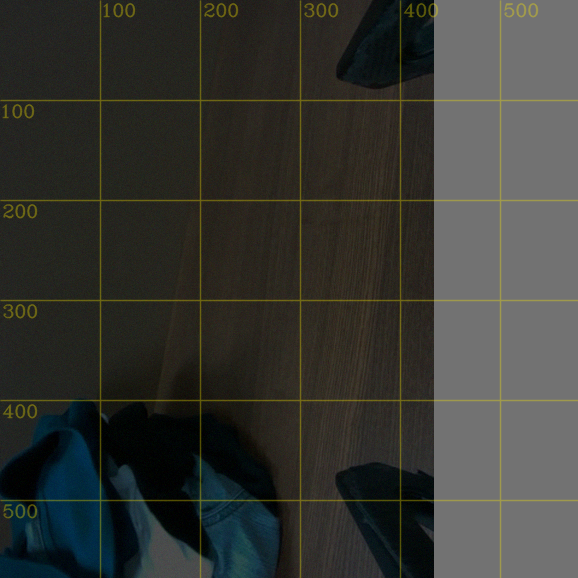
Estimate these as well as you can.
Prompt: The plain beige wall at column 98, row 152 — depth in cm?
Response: 55.6 centimeters

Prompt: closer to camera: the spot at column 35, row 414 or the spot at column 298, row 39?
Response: The spot at column 298, row 39

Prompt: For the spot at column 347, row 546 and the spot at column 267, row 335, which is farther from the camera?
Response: The spot at column 267, row 335

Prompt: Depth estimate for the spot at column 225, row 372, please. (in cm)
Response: 46.4 centimeters

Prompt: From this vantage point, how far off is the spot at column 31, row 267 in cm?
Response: 51.9 centimeters

